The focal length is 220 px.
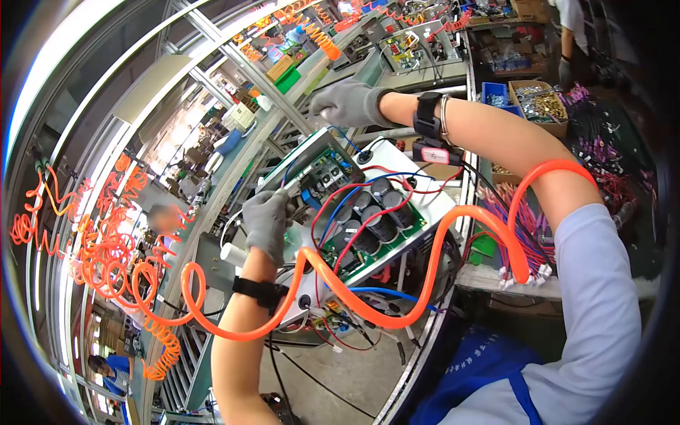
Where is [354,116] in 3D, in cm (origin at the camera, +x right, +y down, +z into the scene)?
(2.5, -11.9, 28.1)

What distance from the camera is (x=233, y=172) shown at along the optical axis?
2.336 feet

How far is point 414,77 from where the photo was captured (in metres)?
1.08

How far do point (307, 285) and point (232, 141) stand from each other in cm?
72.9

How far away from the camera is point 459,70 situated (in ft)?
2.92

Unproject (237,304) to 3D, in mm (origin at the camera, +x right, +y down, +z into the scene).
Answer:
(-124, 125, 231)

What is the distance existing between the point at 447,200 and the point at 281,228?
262 millimetres

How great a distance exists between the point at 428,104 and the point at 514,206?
143 mm

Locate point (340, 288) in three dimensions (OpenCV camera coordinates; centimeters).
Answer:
(0.2, 5.3, 13.0)

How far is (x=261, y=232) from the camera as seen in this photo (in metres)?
0.28

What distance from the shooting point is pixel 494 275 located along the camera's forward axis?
386mm

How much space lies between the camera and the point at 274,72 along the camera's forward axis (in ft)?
2.58

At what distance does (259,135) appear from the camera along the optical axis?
779mm

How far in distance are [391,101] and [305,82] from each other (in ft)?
2.69

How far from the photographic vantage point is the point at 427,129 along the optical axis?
0.22 metres

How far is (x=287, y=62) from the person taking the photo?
82.1 centimetres
